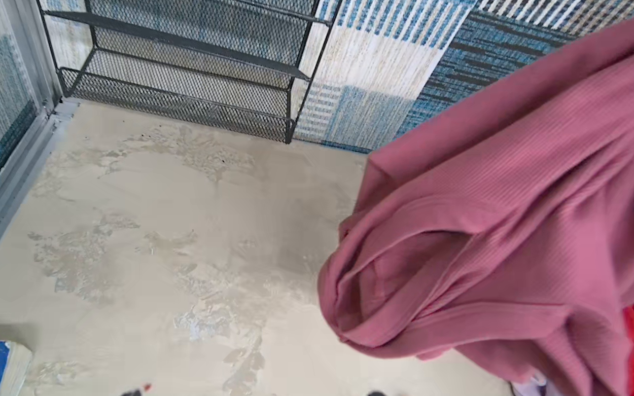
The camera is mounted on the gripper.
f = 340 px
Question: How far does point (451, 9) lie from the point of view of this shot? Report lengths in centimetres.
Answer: Relative to the camera, point (451, 9) sits at a depth of 55.1 centimetres.

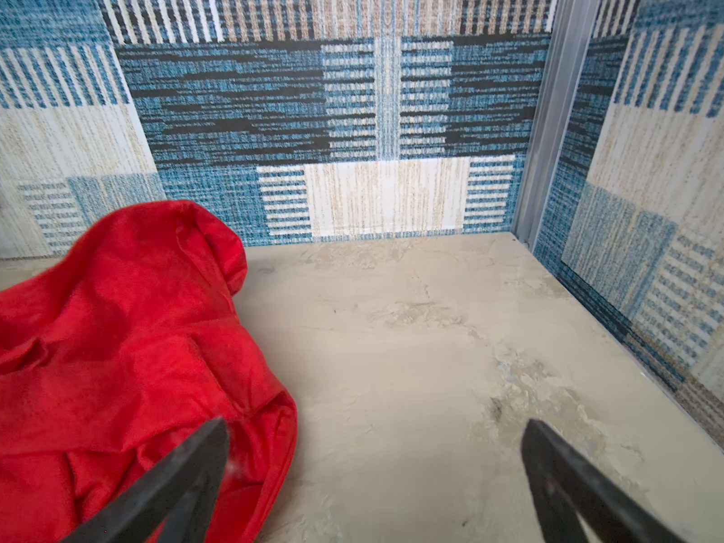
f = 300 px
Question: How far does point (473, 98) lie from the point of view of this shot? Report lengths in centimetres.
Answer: Relative to the camera, point (473, 98) sits at a depth of 42.1 centimetres.

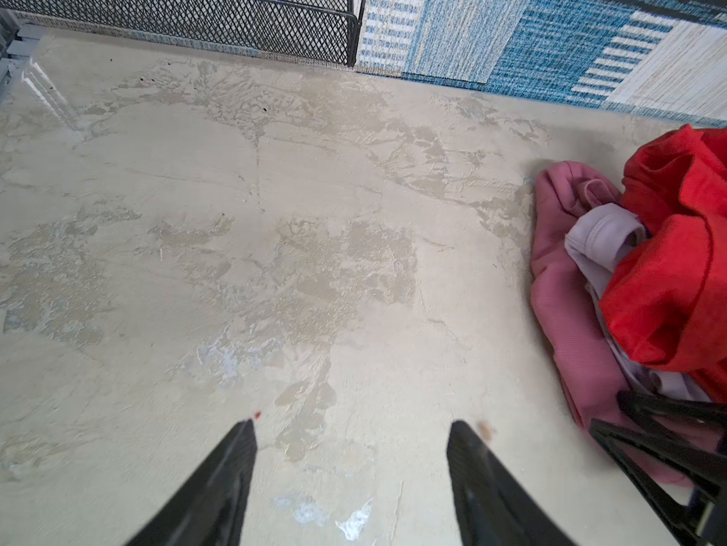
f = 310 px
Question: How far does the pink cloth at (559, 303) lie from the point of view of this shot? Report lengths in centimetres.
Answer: Relative to the camera, the pink cloth at (559, 303) sits at a depth of 30.6 centimetres.

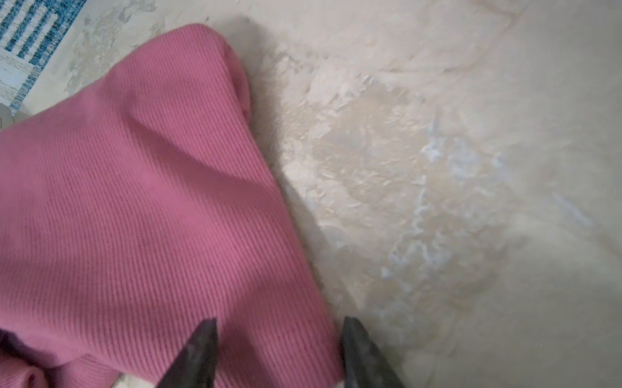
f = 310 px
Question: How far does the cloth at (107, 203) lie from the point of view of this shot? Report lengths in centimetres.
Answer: Relative to the camera, the cloth at (107, 203) sits at a depth of 11.8 centimetres.

